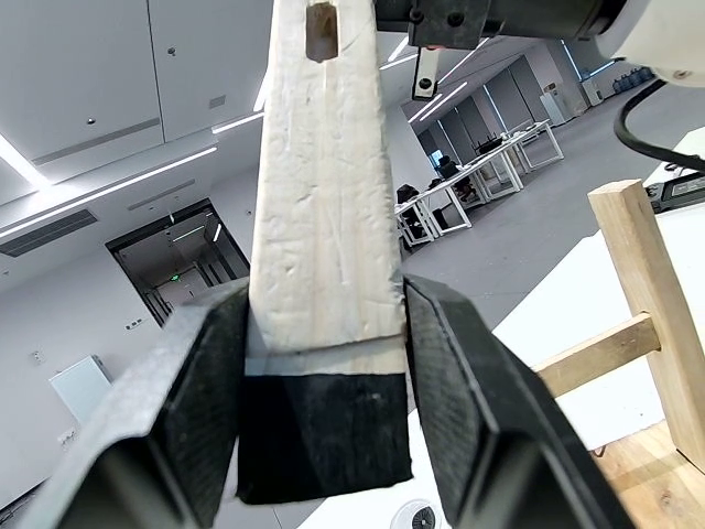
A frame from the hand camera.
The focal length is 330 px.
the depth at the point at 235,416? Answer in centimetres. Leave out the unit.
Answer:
7.5
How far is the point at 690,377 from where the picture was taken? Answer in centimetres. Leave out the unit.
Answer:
19.8
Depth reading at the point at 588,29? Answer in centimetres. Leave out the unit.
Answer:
17.2
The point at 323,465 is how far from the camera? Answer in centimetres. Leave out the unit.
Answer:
7.6
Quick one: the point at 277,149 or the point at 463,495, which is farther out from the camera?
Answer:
point at 277,149
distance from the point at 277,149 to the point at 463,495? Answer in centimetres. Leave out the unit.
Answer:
9.1
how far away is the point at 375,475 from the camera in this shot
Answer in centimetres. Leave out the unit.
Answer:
7.7
